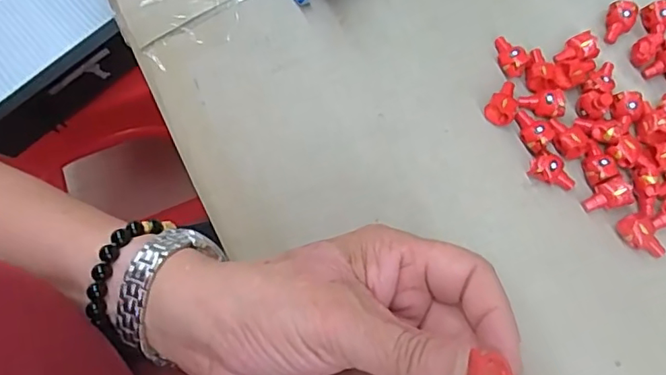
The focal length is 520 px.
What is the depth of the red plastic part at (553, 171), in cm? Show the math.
Edges: (528, 168), (574, 186)
True size ~ 2.7 cm
Size in pixels = sqrt((574 - 528)**2 + (186 - 168)**2) = 49 px
Distance = focal length * true size / size in pixels = 520 * 2.7 / 49 = 28.7 cm
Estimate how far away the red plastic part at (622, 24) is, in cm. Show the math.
Edges: (623, 0), (610, 45)
True size ~ 2.8 cm
Size in pixels = sqrt((623 - 610)**2 + (45 - 0)**2) = 47 px
Distance = focal length * true size / size in pixels = 520 * 2.8 / 47 = 31.0 cm
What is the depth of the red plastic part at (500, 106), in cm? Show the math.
Edges: (505, 81), (505, 126)
True size ~ 2.6 cm
Size in pixels = 126 - 81 = 45 px
Distance = focal length * true size / size in pixels = 520 * 2.6 / 45 = 30.0 cm
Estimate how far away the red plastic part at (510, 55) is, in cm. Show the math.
Edges: (505, 38), (505, 77)
True size ~ 2.3 cm
Size in pixels = 77 - 38 = 39 px
Distance = focal length * true size / size in pixels = 520 * 2.3 / 39 = 30.7 cm
